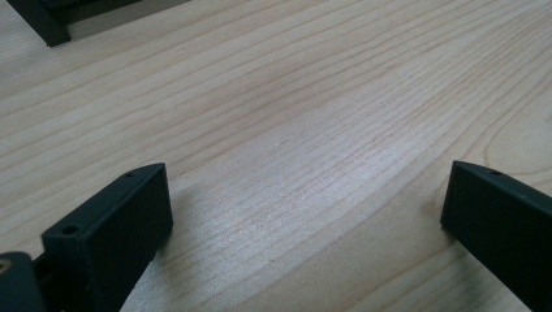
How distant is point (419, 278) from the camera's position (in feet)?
0.257

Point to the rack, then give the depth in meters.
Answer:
(42, 22), 0.109 meters

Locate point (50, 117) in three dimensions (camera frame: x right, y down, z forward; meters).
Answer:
(-0.082, -0.014, 0.102)

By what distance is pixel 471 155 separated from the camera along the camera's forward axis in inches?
3.79

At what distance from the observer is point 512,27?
0.126 metres

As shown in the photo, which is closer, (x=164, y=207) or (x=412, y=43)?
(x=164, y=207)

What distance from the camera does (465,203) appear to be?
0.069 meters

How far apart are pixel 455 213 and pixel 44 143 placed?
0.131 meters

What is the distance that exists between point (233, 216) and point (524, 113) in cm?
11.3

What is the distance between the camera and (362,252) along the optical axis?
8.1 centimetres

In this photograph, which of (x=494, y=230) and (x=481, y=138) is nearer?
(x=494, y=230)

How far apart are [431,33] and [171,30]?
0.377 ft

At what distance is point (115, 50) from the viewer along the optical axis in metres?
0.118

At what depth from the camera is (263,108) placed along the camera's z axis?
0.105 meters

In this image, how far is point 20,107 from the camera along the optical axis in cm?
10.4

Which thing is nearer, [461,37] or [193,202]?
[193,202]

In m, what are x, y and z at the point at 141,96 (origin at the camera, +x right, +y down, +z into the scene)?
(-0.051, -0.022, 0.107)

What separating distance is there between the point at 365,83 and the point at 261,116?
0.142 ft
